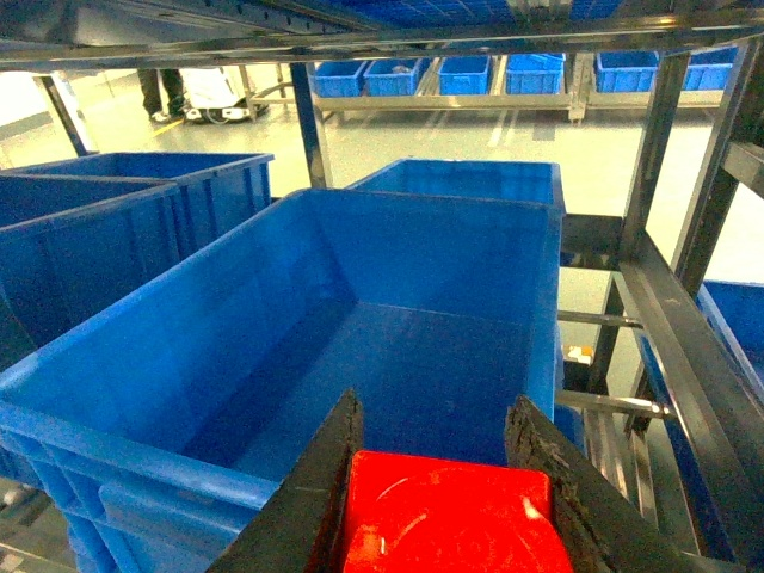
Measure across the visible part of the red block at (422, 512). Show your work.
Actual size ~ 2.9 cm
Endpoints: (345, 512), (552, 512)
Apparent size = 552 - 345 = 207 px
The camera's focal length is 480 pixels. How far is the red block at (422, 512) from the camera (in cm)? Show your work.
Depth = focal length * actual size / apparent size = 480 * 2.9 / 207 = 6.7 cm
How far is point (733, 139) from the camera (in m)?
0.77
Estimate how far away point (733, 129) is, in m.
0.76
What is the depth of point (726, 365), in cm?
54.0
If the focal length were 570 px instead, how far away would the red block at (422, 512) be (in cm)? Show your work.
Depth = focal length * actual size / apparent size = 570 * 2.9 / 207 = 8.0 cm
